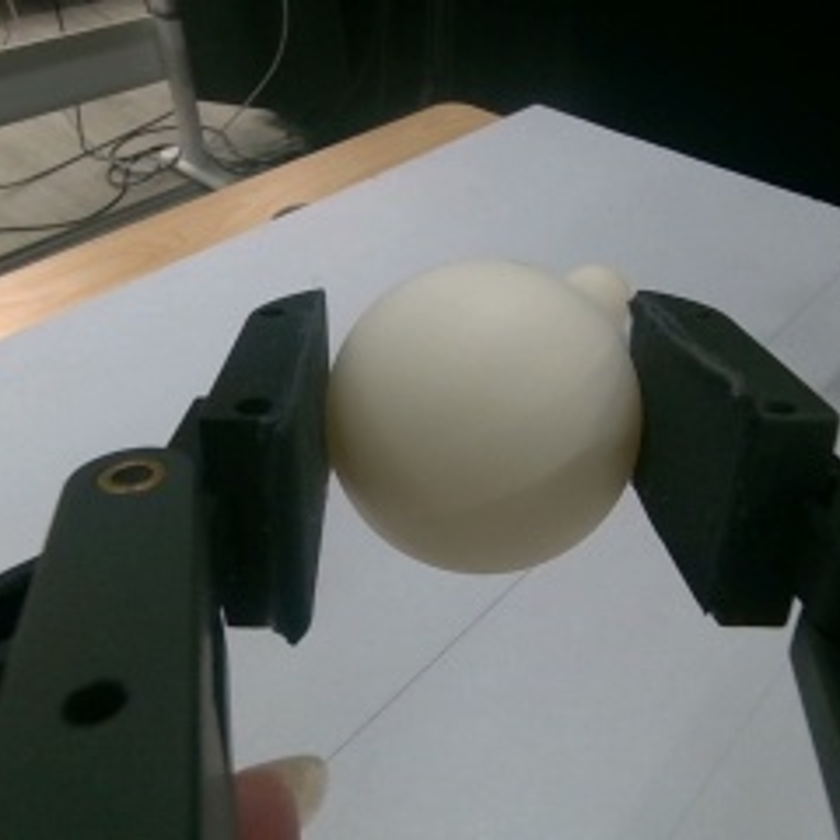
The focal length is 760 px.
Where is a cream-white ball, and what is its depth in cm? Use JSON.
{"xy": [484, 397], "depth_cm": 9.9}
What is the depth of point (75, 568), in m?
0.06
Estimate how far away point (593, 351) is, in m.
0.10
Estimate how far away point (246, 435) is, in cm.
8.0
